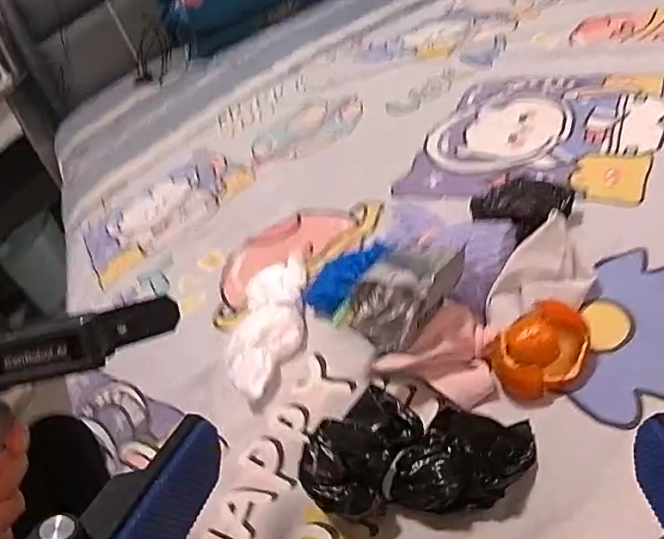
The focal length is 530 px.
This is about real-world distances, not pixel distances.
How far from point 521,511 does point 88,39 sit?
80.78 inches

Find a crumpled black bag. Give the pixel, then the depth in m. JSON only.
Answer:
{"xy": [414, 463], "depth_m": 0.251}

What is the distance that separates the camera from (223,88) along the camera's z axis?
3.769 ft

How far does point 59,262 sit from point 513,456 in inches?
67.40

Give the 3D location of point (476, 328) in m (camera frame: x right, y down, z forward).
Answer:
(0.090, 0.037, 0.320)

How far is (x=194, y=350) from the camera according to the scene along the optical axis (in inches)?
17.61

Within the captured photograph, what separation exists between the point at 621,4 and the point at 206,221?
2.360 feet

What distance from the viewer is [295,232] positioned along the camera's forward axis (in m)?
0.533

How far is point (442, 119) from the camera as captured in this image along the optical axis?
0.599 metres

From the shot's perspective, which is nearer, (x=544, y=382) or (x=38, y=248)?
(x=544, y=382)

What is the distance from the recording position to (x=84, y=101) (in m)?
1.788

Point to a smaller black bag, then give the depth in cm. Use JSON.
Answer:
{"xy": [521, 201], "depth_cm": 34.2}

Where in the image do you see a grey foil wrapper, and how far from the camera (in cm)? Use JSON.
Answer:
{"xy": [392, 304], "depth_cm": 30.0}

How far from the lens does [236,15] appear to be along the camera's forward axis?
1457 mm

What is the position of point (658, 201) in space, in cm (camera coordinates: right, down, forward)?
(25.1, -5.4, 35.2)

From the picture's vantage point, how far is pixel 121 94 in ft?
5.401

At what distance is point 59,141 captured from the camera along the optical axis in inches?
63.61

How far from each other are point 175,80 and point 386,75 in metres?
0.943

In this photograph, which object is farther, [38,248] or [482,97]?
[38,248]

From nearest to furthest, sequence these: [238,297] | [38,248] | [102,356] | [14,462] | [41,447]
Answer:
[102,356]
[14,462]
[41,447]
[238,297]
[38,248]
